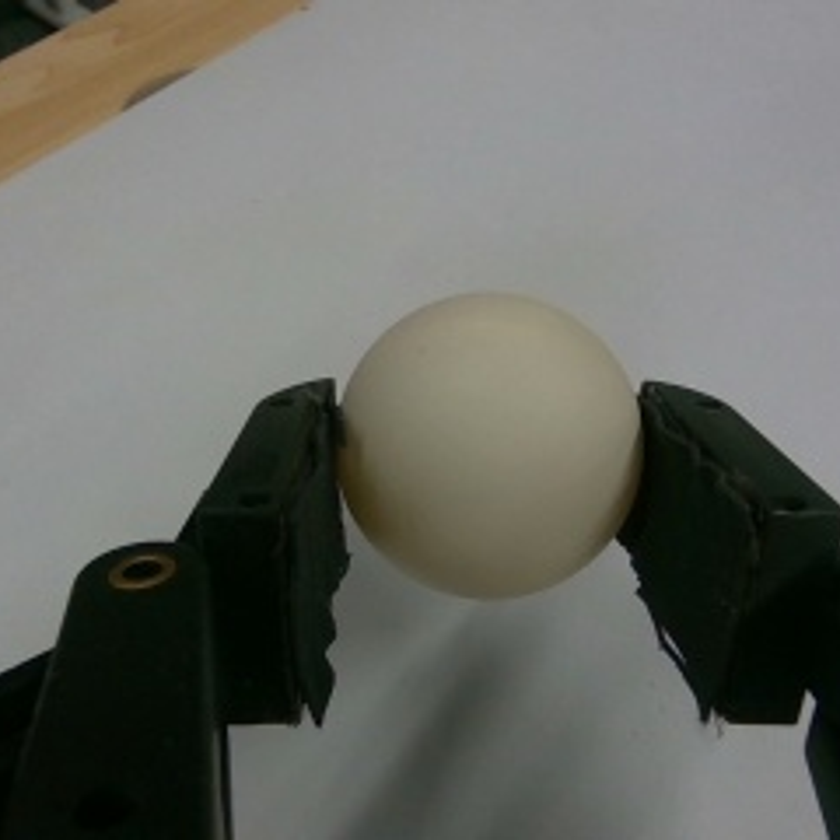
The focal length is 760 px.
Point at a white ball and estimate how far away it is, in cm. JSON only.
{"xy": [491, 453], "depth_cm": 7.2}
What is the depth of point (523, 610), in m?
0.143
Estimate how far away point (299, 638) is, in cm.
7.7
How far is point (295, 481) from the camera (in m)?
0.077
